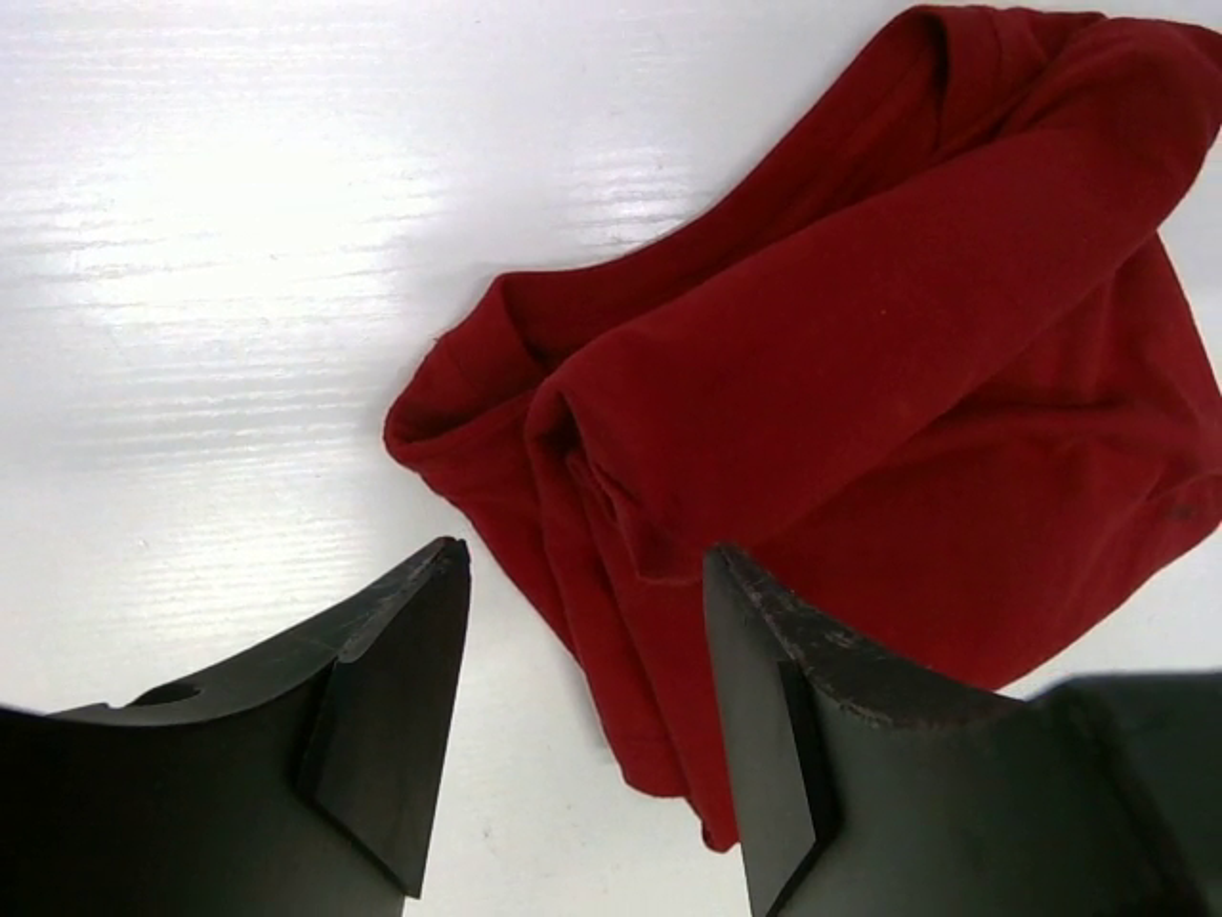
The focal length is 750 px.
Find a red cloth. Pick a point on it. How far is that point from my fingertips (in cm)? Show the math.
Where the fingertips would meet: at (586, 550), depth ≈ 14.9 cm
Red cloth: at (909, 373), depth ≈ 18.6 cm
Forward = object depth − fingertip depth = 18.6 − 14.9 = 3.7 cm
Right of the fingertips ≈ 7.9 cm
Down from the fingertips ≈ -4.0 cm
Distance = √(forward² + right² + down²) = √(3.7² + 7.9² + (-4.0)²) = 9.6 cm
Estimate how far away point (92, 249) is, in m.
0.20
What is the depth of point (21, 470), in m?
0.21
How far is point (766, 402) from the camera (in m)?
0.18
